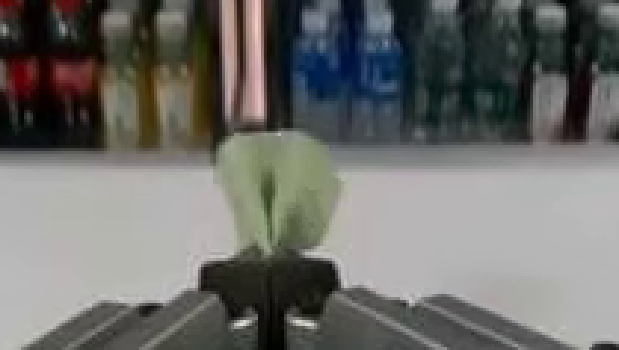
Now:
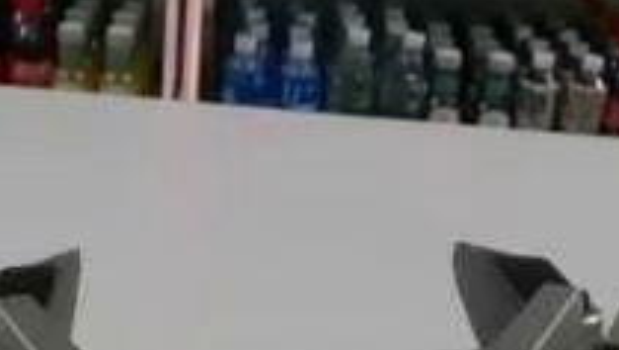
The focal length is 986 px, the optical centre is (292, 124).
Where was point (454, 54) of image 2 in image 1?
[557, 13]
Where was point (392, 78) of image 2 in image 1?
[486, 46]
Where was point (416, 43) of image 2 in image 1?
[511, 2]
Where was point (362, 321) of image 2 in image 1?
out of view
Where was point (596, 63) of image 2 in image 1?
out of view
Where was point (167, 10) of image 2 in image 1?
out of view
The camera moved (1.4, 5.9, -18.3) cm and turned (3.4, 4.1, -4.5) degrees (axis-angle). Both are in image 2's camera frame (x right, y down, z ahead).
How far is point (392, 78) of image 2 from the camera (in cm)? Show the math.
In image 1: (486, 46)
Lens distortion: small
Corrected for the turn = (486, 46) rotated by (-3.4, -4.1, 4.5) degrees = (416, 118)
Parallax in y = 118 - 78 = 40 px
Pixels from centre = 118 - 124 = -6 px
Depth = (focal length * move down - pixels from centre * move ahead) / parallax = (986 * 5.9 - (-6) * (-18.3)) / 40 = (5817.4 - 109.8) / 40 = 5707.6 / 40 = 142.7 cm
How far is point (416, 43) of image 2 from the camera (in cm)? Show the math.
In image 1: (511, 2)
Lens distortion: small
Corrected for the turn = (511, 2) rotated by (-3.4, -4.1, 4.5) degrees = (444, 77)
Parallax in y = 77 - 43 = 34 px
Pixels from centre = 77 - 124 = -47 px
Depth = (focal length * move down - pixels from centre * move ahead) / parallax = (986 * 5.9 - (-47) * (-18.3)) / 34 = (5817.4 - 860.1) / 34 = 4957.3 / 34 = 145.8 cm
